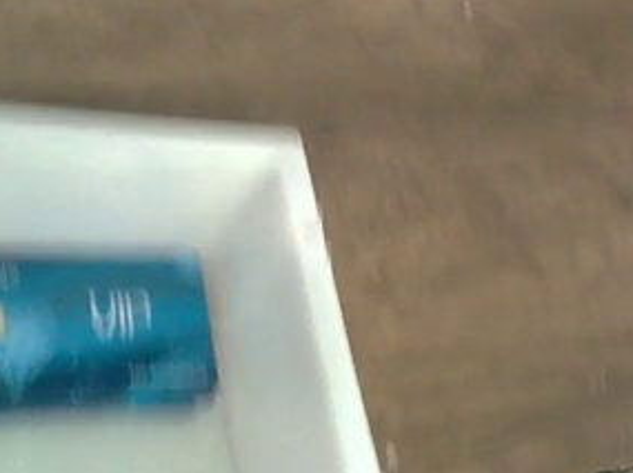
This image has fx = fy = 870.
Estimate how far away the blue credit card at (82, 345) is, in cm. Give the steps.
Actual span: about 5.0 cm
Edge pixels: (78, 259), (85, 404)
Span in the image = sqrt((85 - 78)^2 + (404 - 259)^2) = 145 px
Distance = focal length * actual span / span in the image = 870 * 5.0 / 145 = 30.0 cm
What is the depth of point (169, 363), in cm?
30.2
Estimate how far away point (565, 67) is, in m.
0.53
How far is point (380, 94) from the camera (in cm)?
44.1
